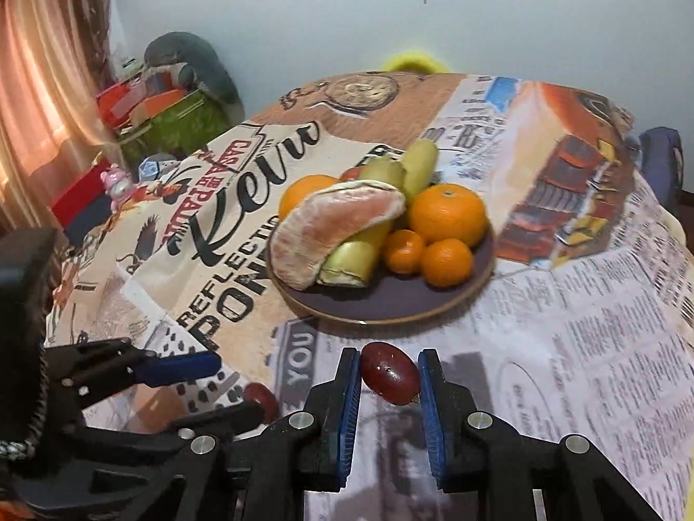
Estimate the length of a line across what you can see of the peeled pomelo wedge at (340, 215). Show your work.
Actual size ≈ 10.0 cm
Opposite edges: (273, 269), (383, 182)
Size in the image = √((383 − 273)² + (269 − 182)²) = 140 px
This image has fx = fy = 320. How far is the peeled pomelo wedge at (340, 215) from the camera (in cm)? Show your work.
Distance from the camera = focal length × actual size ÷ size in the image = 320 × 10.0 ÷ 140 = 22.9 cm
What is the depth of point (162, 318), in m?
0.26
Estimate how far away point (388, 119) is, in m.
0.45
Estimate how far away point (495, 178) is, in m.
0.32
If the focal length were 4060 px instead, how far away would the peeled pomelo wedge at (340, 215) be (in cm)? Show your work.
Distance from the camera = focal length × actual size ÷ size in the image = 4060 × 10.0 ÷ 140 = 290.0 cm
